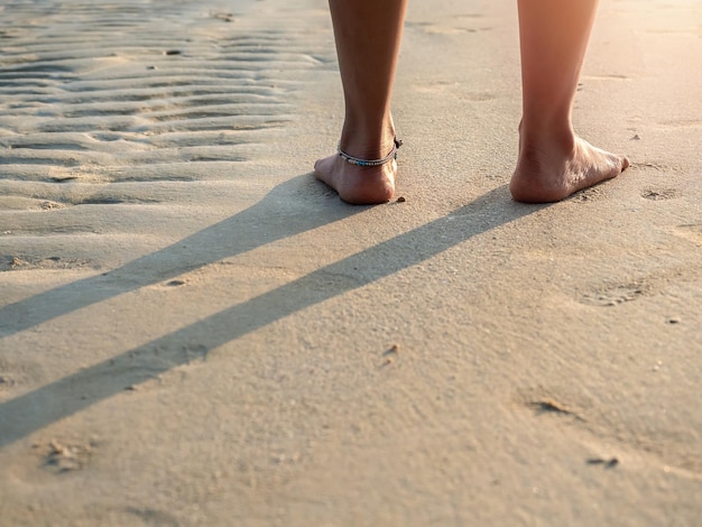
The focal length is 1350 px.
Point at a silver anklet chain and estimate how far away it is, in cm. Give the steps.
Location: (370, 160)
Edge pixels: (339, 156), (396, 153)
Apparent size = √((396 - 339)² + (156 - 153)²) = 57 px
Physical size ≈ 7.3 cm
Depth = focal length · physical size / apparent size = 1350 · 7.3 / 57 = 172.9 cm
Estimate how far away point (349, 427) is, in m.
1.28
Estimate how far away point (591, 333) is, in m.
1.39
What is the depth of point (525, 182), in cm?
167.8
